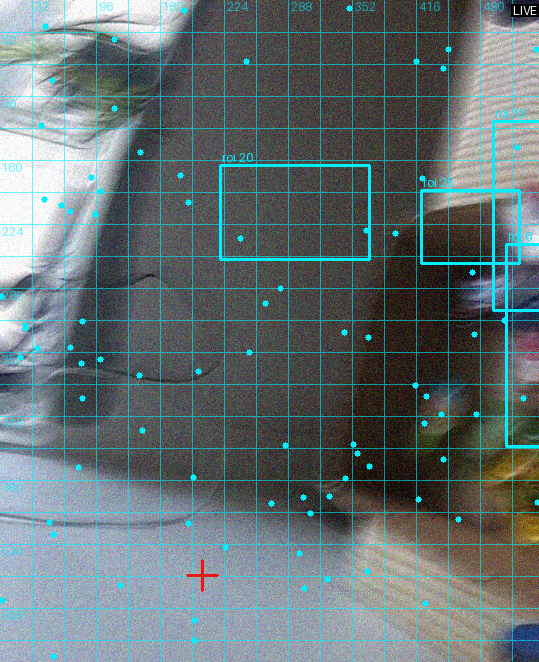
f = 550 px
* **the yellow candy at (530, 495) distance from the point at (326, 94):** 70.4 centimetres.
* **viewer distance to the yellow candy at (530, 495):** 23.9 centimetres.
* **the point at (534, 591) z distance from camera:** 18.1 centimetres.
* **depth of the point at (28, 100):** 133.0 centimetres.
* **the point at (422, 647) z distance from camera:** 27.4 centimetres.
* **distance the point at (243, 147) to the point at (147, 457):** 43.0 centimetres.
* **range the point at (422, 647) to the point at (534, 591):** 12.6 centimetres.
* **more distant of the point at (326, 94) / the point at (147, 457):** The point at (326, 94).
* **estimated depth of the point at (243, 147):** 73.3 centimetres.
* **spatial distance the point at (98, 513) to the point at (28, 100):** 132.4 centimetres.
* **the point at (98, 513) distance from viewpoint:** 43.2 centimetres.
